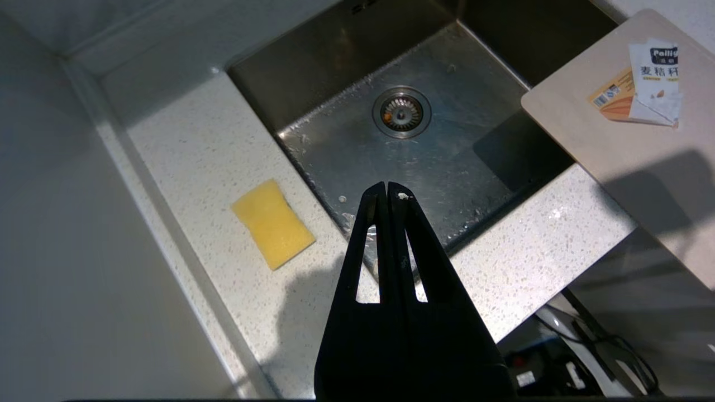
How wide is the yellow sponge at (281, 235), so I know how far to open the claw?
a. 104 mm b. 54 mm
b
